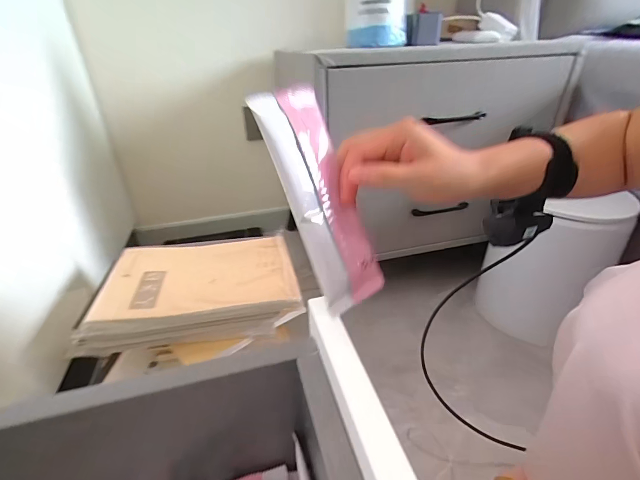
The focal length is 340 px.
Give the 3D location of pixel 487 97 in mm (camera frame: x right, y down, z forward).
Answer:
(273, -233, 547)

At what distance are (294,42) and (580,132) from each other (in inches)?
22.47

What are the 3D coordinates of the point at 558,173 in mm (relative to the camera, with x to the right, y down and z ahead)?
(210, -59, 295)

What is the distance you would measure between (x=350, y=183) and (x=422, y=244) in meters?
0.449

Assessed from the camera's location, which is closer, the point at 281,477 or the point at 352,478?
the point at 352,478

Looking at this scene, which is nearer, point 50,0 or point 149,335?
point 149,335

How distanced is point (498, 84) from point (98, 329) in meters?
0.656

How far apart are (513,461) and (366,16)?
635mm

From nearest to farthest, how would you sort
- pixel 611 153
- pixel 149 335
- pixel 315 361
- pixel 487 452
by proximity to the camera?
pixel 315 361
pixel 611 153
pixel 149 335
pixel 487 452

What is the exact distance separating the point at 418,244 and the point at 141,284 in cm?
48.2

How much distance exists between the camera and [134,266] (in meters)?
0.484

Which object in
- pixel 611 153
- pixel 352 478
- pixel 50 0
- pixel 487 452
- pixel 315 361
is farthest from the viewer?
pixel 50 0

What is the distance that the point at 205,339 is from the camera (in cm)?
44.9

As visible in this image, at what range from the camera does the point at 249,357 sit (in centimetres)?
25.1

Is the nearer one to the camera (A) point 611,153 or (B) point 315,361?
(B) point 315,361

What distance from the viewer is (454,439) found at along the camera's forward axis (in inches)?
18.99

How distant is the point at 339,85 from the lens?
0.495 meters

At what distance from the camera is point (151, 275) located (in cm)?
47.5

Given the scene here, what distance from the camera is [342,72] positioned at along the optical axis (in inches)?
18.60

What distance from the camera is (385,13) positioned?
0.477m

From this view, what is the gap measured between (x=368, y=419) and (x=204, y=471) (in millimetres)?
198

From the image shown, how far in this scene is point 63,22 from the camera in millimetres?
578

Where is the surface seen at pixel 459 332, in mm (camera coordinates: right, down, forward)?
(257, 171, 618)
